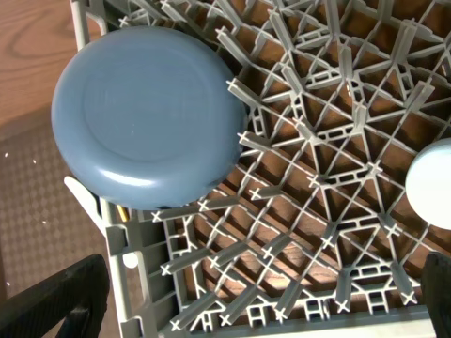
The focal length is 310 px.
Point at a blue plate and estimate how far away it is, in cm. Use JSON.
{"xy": [149, 113], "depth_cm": 29.0}
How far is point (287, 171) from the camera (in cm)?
34.8
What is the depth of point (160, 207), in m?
0.31
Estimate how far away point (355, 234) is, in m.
0.33
